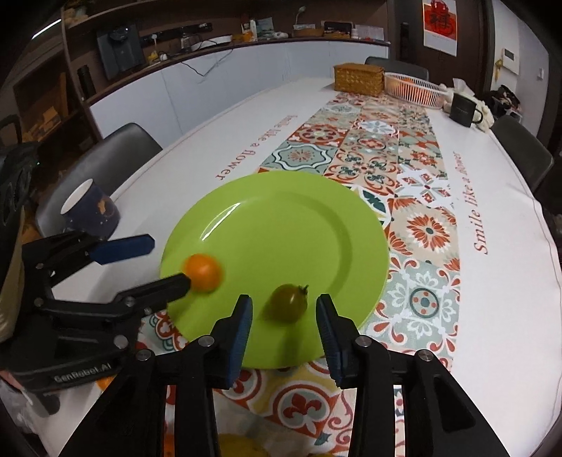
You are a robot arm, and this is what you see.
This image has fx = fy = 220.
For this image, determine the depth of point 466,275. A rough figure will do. Close to 168 mm.
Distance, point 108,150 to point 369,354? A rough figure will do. About 596 mm, straight-line.
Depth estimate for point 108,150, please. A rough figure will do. 356 mm.
